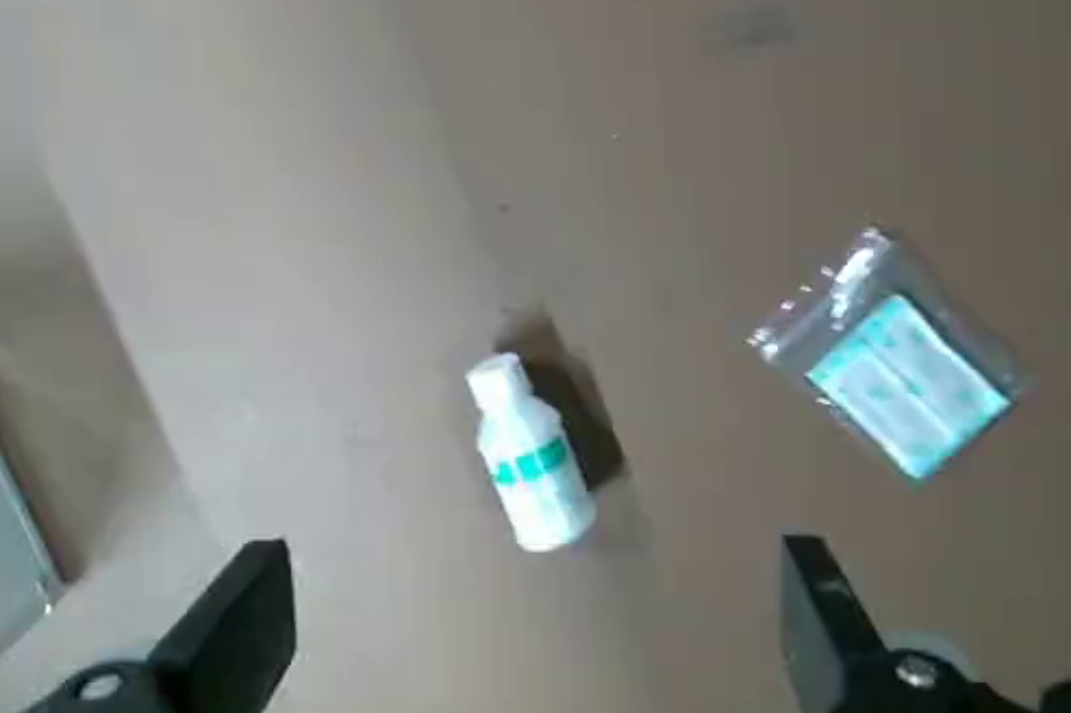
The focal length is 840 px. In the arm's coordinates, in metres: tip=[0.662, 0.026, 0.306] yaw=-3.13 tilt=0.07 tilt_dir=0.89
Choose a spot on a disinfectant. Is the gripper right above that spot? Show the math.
Disinfectant: at (526, 455)
Spot straight below the gripper: (599, 259)
Error right in the picture ≈ -0.036 m
Error up in the picture ≈ -0.096 m
Picture right, in the arm's axes = (cos(yaw), sin(yaw)) = (cos(-3.13), sin(-3.13)) = (-1.000, -0.012)
Picture up, in the arm's axes = (-sin(yaw), cos(yaw)) = (0.012, -1.000)
Move = error right × picture right + error up × picture up = -0.036 × (-1.000, -0.012) + (-0.096) × (0.012, -1.000) = (0.035, 0.096) m
Goal = tip + move = (0.662, 0.026) + (0.035, 0.096) = (0.697, 0.122) m
Distance to move = √(0.035² + 0.096²) = 0.102 m
Lined up (within 0.02 m)? 0.102 ≥ 0.02, so no
